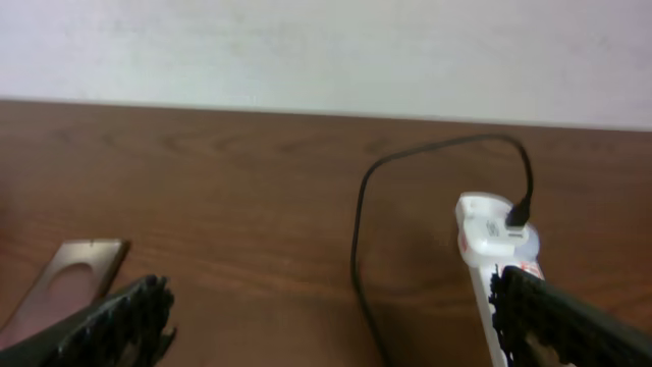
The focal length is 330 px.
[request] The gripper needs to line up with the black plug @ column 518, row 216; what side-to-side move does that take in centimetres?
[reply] right by 18.9
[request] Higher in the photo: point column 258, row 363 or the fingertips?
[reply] The fingertips
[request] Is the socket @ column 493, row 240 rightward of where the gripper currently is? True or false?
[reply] True
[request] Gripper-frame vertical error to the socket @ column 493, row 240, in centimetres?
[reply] down by 11.0
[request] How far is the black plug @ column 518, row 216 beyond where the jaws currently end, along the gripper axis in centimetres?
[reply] 20.8
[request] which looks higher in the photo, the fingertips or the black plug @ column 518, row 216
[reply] The black plug @ column 518, row 216
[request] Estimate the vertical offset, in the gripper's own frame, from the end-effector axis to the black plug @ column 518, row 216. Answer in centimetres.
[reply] down by 9.3
